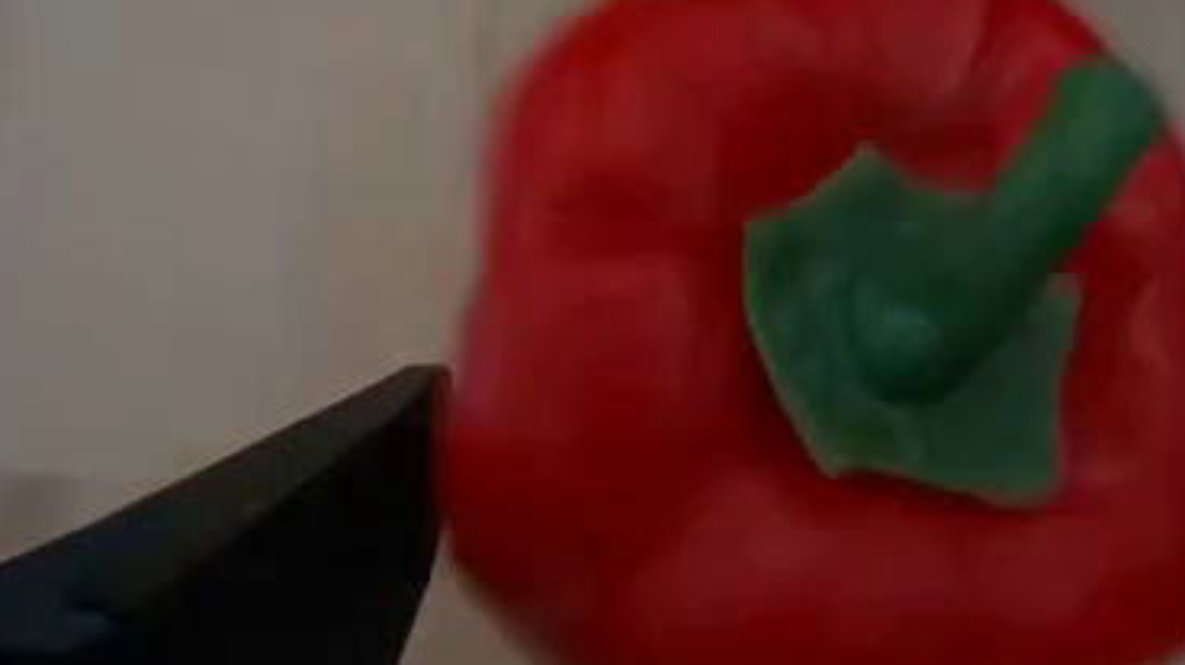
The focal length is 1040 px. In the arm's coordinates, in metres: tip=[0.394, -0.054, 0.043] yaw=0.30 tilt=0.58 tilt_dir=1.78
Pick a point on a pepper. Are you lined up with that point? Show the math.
Pepper: pixel (836, 348)
Going straight down, the gripper lands at: (843, 425)
Offset right in the image ≈ -0.004 m
Offset up in the image ≈ 0.004 m
Image right, in the arm's axes = (cos(yaw), sin(yaw)) = (cos(0.30), sin(0.30)) = (0.955, 0.296)
Image up, in the arm's axes = (-sin(yaw), cos(yaw)) = (-0.296, 0.955)
Move = offset right × image right + offset up × image up = -0.004 × (0.955, 0.296) + 0.004 × (-0.296, 0.955) = (-0.005, 0.003) m
New position = tip + move = (0.394, -0.054) + (-0.005, 0.003) = (0.389, -0.051) m
Distance to move = √((-0.005)² + 0.003²) = 0.006 m
Lined up (within 0.02 m)? 0.006 < 0.02, so yes
